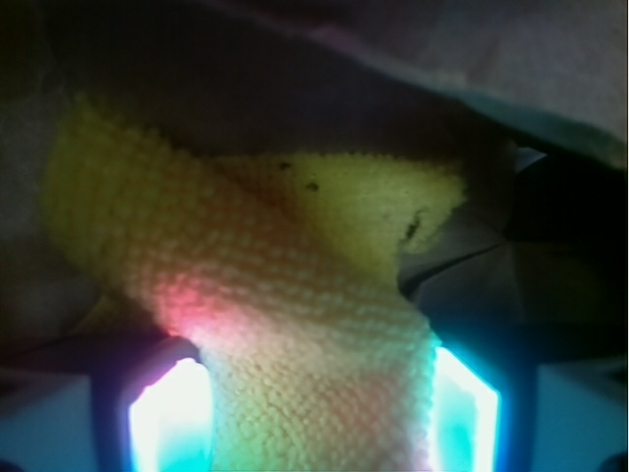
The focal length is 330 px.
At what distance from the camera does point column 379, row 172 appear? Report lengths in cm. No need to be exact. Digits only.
8
